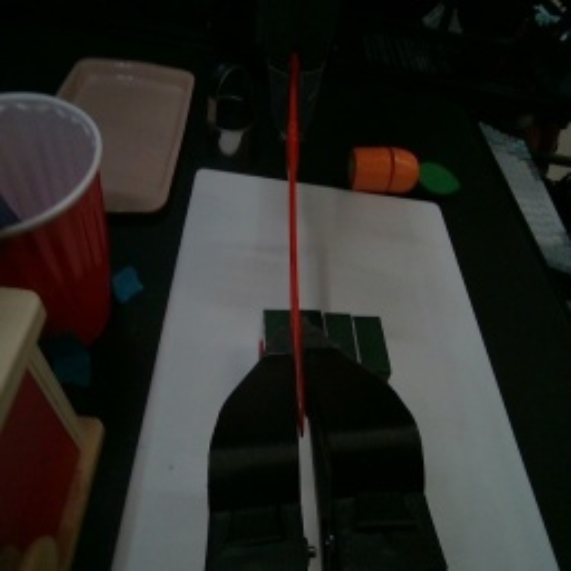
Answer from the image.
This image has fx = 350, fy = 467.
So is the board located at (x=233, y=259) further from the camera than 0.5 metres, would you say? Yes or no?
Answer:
no
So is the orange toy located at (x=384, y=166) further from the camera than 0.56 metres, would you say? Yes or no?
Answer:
no
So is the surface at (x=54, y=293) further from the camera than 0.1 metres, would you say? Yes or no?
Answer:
yes
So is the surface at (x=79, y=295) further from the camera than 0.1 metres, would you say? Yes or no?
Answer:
yes
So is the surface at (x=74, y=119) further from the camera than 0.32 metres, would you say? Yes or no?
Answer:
no
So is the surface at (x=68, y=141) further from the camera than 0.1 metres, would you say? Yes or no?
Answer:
yes
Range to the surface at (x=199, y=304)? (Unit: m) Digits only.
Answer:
0.279
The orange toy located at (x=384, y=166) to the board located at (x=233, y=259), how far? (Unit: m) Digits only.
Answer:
0.186
